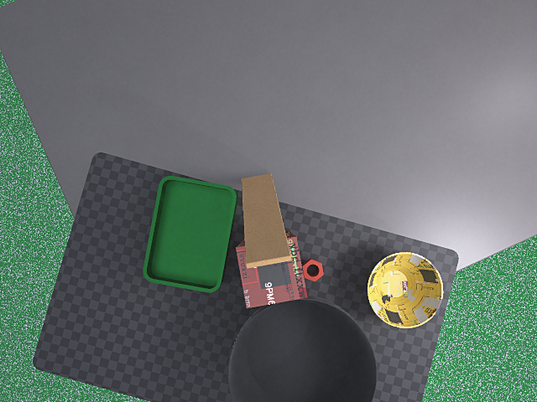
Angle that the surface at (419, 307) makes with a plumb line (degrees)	31
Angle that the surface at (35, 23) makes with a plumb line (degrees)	90
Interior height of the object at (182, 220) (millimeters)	19
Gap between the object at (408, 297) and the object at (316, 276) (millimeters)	58
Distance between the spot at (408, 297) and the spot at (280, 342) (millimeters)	178
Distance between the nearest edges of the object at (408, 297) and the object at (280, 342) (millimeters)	26
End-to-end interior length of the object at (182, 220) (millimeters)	130
